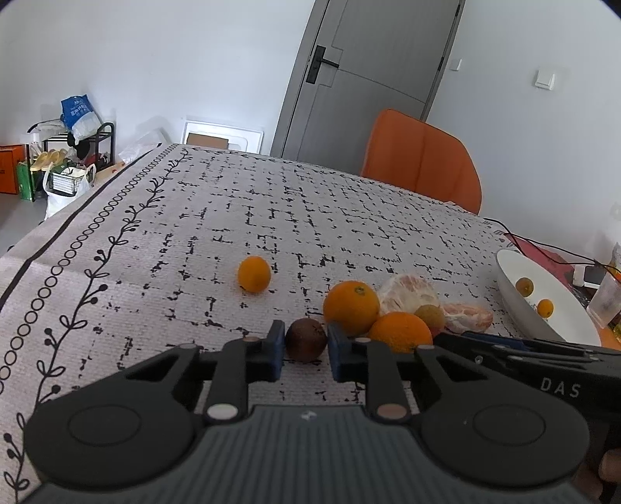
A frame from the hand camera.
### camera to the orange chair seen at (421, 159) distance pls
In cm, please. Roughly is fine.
81

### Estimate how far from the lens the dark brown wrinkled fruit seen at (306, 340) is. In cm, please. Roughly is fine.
14

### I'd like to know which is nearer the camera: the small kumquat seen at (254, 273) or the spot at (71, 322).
spot at (71, 322)

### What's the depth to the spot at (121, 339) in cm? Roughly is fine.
13

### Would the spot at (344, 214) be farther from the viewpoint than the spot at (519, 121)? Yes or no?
no

